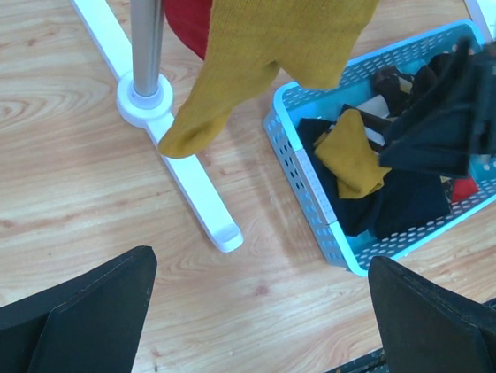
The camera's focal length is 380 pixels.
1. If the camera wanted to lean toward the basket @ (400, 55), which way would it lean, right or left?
right
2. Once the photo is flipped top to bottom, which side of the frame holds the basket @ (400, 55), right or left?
right
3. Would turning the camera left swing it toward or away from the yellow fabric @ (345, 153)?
away from
